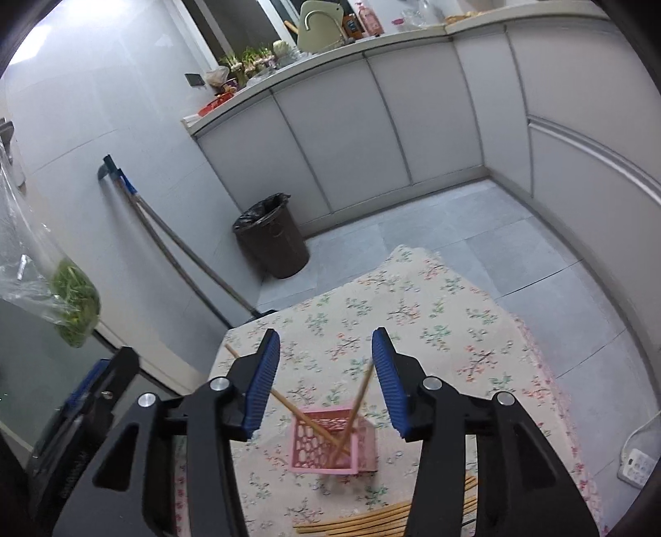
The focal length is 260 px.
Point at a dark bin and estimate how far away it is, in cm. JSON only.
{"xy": [275, 236], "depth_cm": 98.4}
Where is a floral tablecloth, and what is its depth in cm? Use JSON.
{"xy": [434, 322], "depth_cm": 36.7}
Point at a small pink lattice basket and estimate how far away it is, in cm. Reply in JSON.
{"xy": [328, 447], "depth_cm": 24.4}
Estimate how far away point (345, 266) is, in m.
1.01
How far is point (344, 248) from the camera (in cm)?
109.9
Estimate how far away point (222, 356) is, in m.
0.52
